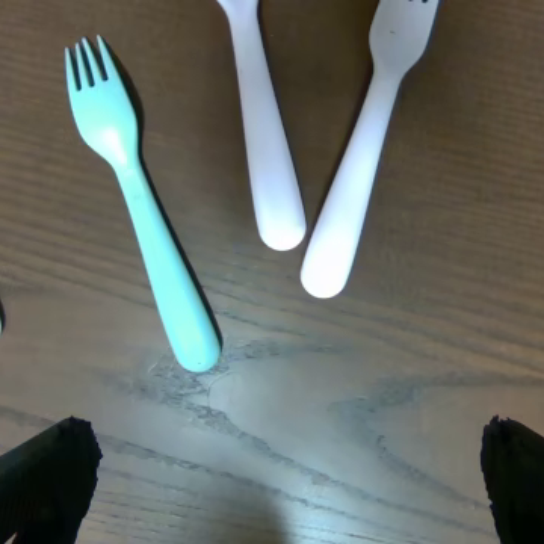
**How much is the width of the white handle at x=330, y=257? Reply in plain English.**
Something like 0.017m.

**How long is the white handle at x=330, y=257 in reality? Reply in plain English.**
That's around 0.104m.

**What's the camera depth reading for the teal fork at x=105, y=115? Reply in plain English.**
I'd estimate 0.212m.

